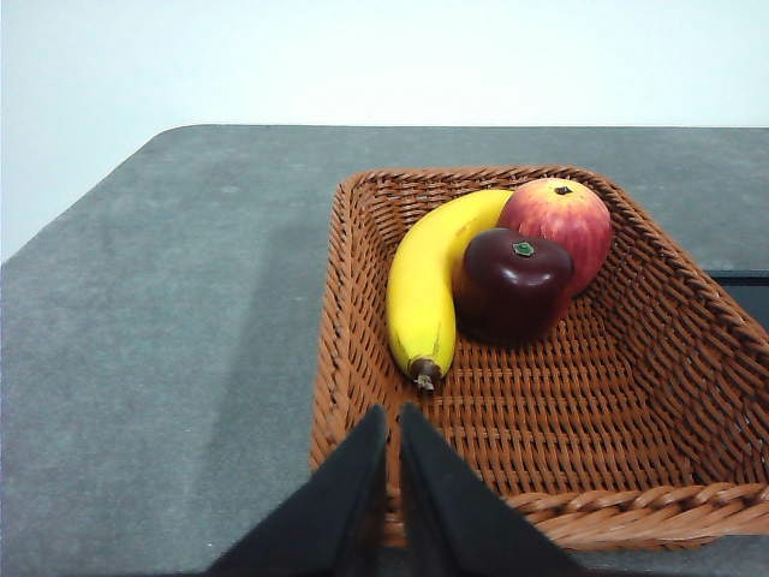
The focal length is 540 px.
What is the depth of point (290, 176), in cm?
55.5
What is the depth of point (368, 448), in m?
0.099
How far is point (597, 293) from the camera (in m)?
0.342
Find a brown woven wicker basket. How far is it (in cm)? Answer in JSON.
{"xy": [620, 429], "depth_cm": 26.0}
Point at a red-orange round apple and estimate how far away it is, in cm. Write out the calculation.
Pixel: (556, 209)
Edges: (521, 186), (602, 263)
Size in the image = √((602 - 521)² + (263 - 186)²) = 112 px
True size ≈ 6.7 cm
Distance from the camera = focal length × true size / size in the image = 540 × 6.7 / 112 = 32.3 cm
